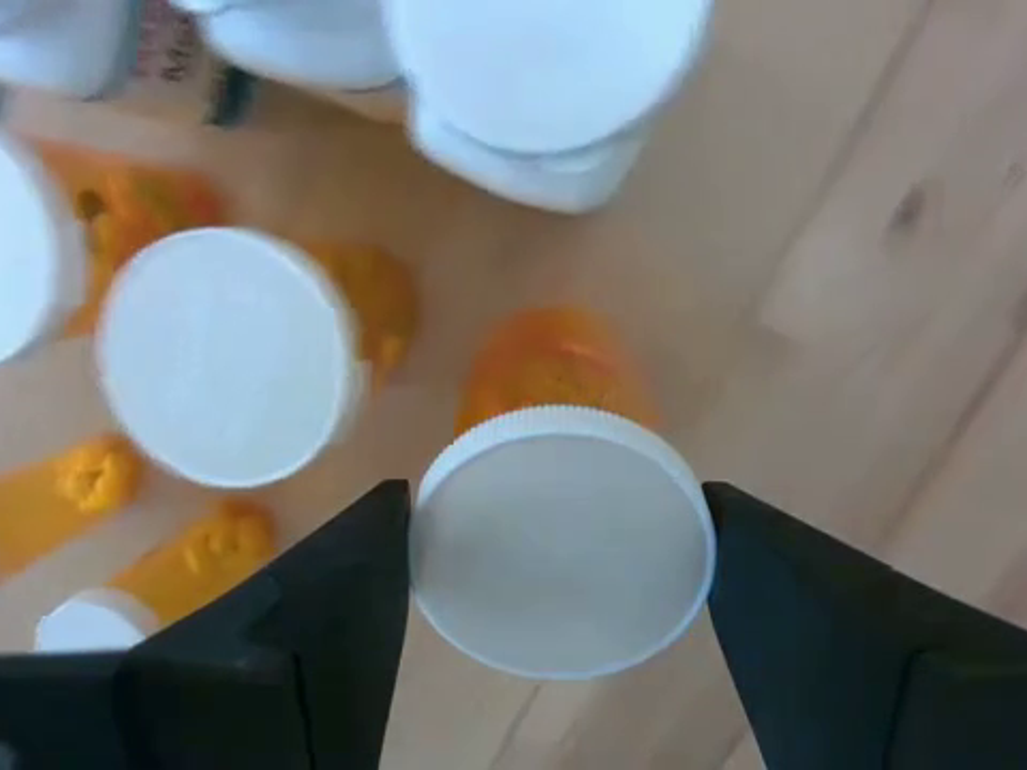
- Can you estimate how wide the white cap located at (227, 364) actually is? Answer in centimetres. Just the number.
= 4.5
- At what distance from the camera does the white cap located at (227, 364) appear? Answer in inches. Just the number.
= 4.6
